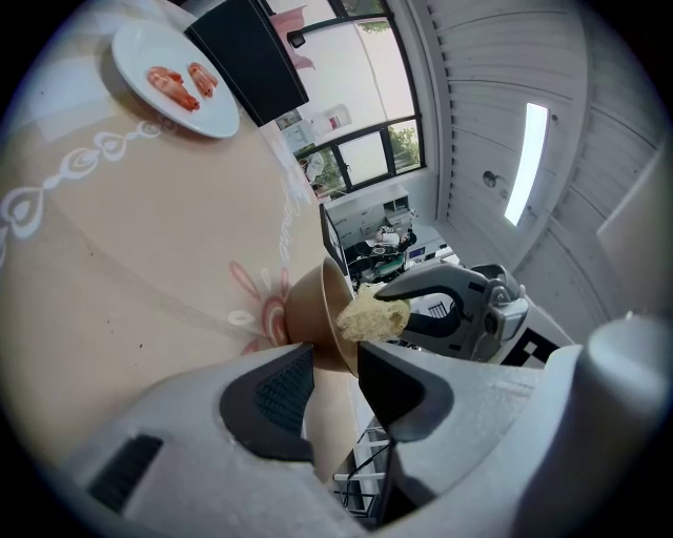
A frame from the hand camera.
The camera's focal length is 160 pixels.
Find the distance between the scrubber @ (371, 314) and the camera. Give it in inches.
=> 5.6 in.
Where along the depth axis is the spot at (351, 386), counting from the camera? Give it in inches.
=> I'd say 9.0 in.
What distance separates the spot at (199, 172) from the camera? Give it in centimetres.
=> Approximately 8.3 cm.
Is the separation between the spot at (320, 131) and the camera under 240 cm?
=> Yes.
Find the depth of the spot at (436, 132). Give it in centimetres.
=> About 187.8 cm from the camera.
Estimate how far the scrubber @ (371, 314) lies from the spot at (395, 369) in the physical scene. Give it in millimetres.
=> Straight line: 73 mm.
